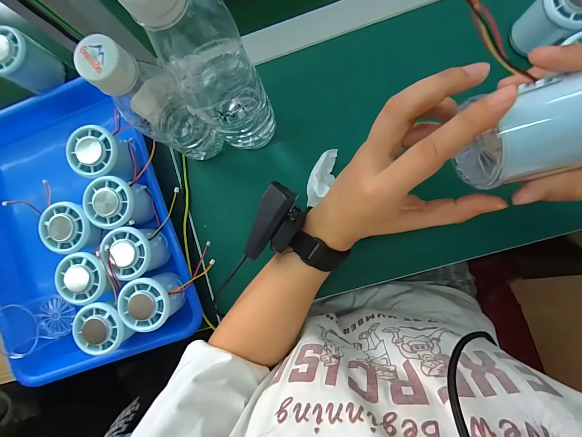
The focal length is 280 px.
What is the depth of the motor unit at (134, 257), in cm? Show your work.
Opposite edges: (98, 252), (170, 252)
Real size: about 8.0 cm
Size in the image = 170 - 98 = 72 px
Distance = focal length * real size / size in the image = 280 * 8.0 / 72 = 31.1 cm
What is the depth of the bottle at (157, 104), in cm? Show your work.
Opposite edges: (86, 36), (209, 159)
Real size: about 17.0 cm
Size in the image = sqrt((209 - 86)^2 + (159 - 36)^2) = 174 px
Distance = focal length * real size / size in the image = 280 * 17.0 / 174 = 27.4 cm
